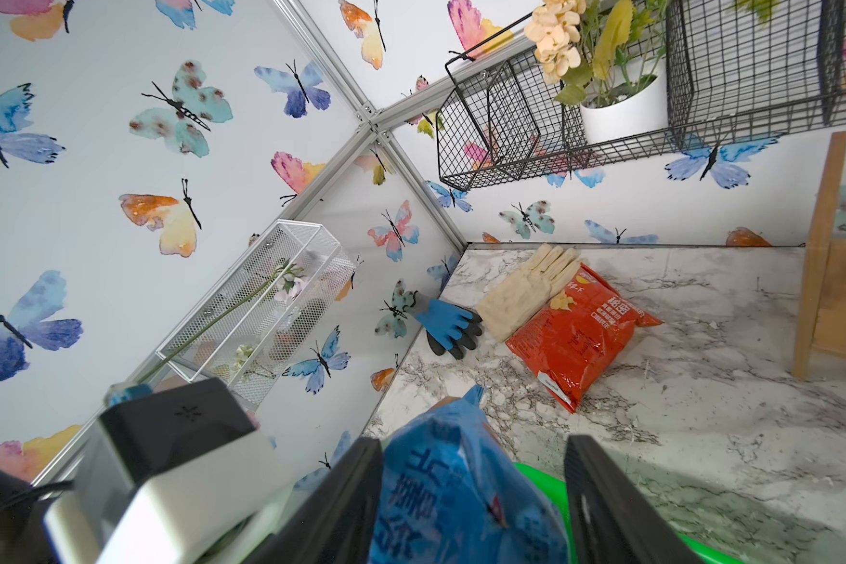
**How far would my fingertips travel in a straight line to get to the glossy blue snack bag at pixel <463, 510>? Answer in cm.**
The glossy blue snack bag at pixel <463, 510> is 1.2 cm away.

